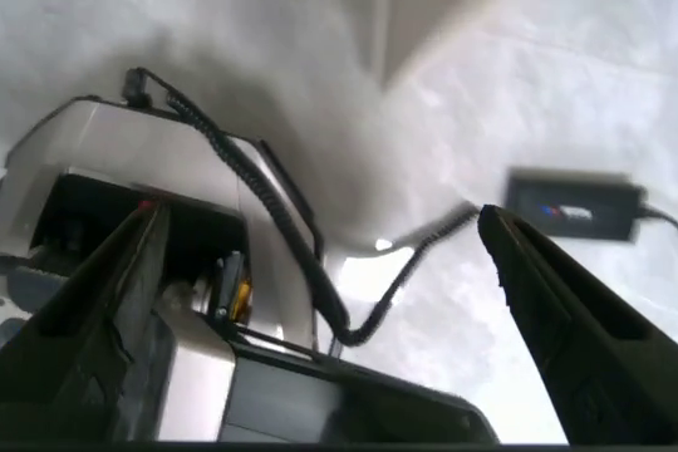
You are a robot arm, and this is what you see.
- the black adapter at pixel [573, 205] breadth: 11.0 cm
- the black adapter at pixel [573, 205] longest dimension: 21.2 cm
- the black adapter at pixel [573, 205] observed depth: 67.8 cm
